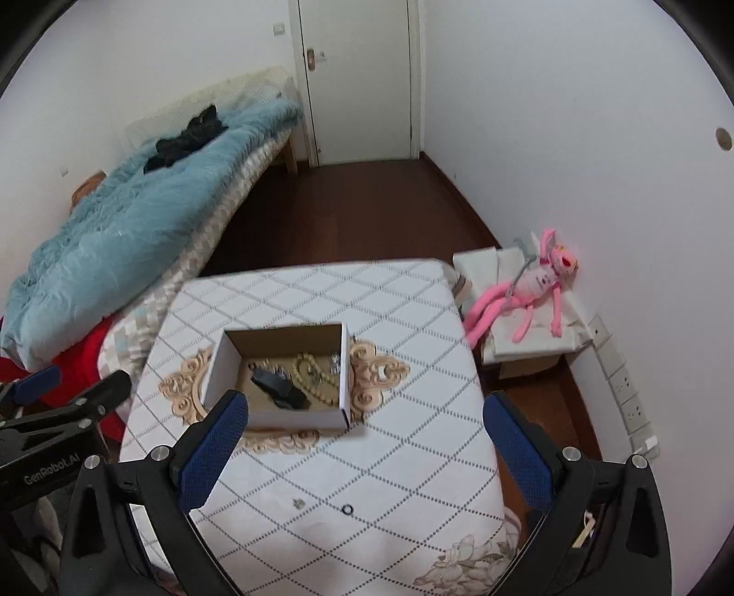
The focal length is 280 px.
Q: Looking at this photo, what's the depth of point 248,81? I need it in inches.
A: approximately 54.1in
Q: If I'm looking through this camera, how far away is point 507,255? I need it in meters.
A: approximately 0.858m
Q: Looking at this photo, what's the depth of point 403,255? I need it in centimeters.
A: approximately 125.7cm
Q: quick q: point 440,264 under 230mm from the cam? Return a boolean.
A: false
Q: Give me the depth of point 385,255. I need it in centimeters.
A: approximately 126.3cm
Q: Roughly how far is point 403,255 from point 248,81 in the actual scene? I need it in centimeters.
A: approximately 169.1cm
